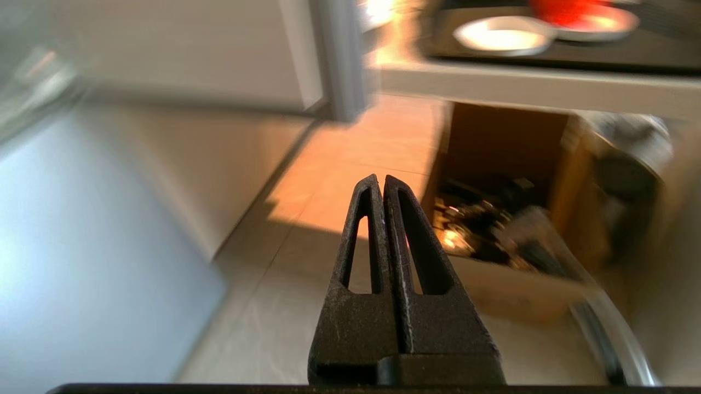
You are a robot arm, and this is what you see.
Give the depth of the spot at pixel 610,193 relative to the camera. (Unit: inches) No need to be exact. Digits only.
40
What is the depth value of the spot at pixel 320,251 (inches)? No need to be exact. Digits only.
52
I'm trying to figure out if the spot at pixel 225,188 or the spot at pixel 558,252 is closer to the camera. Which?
spot at pixel 558,252
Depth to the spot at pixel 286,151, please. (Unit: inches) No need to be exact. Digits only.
60
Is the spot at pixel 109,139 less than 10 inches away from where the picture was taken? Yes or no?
no
